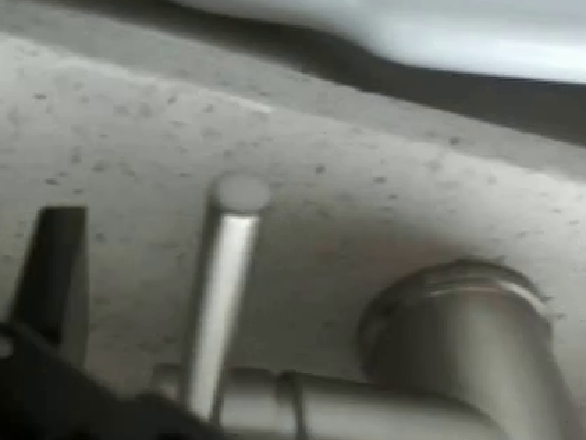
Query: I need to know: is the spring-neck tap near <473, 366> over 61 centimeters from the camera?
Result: nope
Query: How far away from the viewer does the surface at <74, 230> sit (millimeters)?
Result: 144
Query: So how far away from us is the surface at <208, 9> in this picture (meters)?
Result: 0.267
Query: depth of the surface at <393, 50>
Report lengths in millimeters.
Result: 267
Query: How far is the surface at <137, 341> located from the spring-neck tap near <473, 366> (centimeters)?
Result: 9.3
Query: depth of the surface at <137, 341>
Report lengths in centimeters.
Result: 29.2
